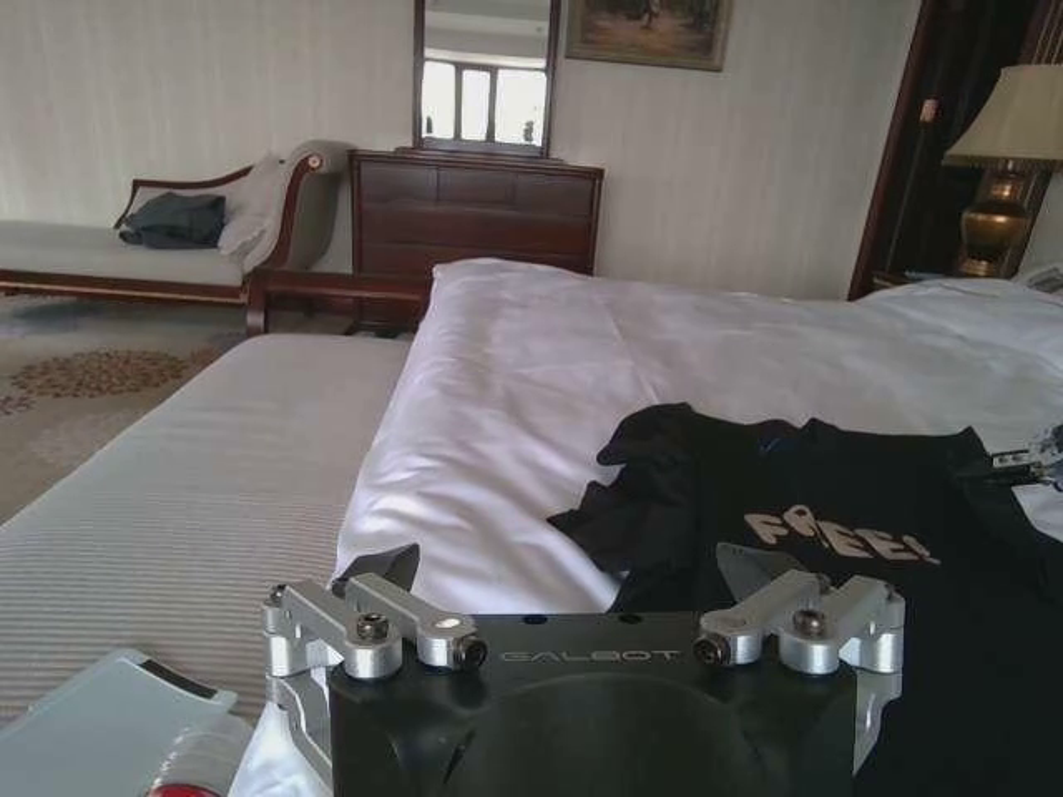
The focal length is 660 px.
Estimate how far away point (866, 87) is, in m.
3.406
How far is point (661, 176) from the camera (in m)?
3.520
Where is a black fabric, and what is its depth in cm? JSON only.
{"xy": [171, 220], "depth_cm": 293.3}
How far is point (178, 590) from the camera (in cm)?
69.1
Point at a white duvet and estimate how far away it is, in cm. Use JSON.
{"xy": [533, 357], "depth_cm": 99.7}
